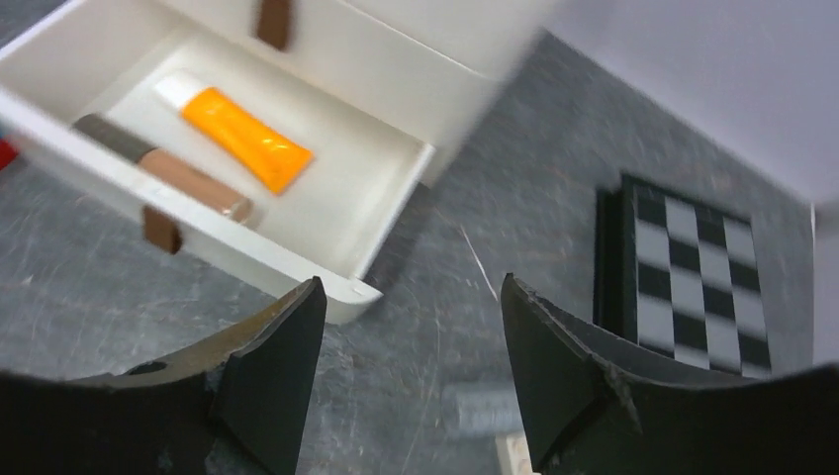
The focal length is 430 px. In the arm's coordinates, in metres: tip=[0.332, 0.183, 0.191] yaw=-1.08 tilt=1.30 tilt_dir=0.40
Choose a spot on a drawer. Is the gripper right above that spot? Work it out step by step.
Drawer: at (319, 233)
Spot straight below the gripper: (338, 353)
Offset right in the image ~ -0.023 m
Offset up in the image ~ 0.086 m
Image right, in the arm's axes = (cos(yaw), sin(yaw)) = (cos(-1.08), sin(-1.08)) = (0.471, -0.882)
Image up, in the arm's axes = (-sin(yaw), cos(yaw)) = (0.882, 0.471)
Move = offset right * image right + offset up * image up = -0.023 * (0.471, -0.882) + 0.086 * (0.882, 0.471) = (0.065, 0.061) m
New position = tip + move = (0.332, 0.183) + (0.065, 0.061) = (0.397, 0.244) m
Distance to move = sqrt(0.065**2 + 0.061**2) = 0.089 m
Lined up (within 0.02 m)? 0.089 >= 0.02, so no
